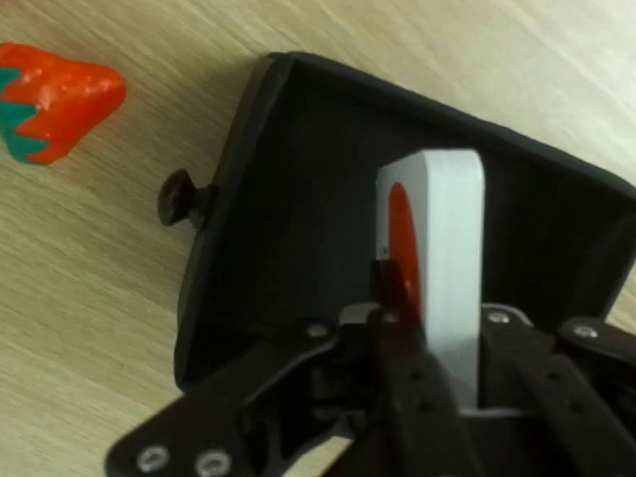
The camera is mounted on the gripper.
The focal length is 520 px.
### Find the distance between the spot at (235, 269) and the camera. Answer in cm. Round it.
Roughly 26 cm from the viewpoint.

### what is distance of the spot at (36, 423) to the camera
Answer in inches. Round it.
Somewhere near 11 in.

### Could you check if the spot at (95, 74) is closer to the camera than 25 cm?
yes

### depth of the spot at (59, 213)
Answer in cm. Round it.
The depth is 24 cm.

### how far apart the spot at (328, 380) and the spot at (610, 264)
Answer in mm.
Roughly 173 mm.

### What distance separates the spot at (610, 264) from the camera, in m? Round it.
0.23 m from the camera.

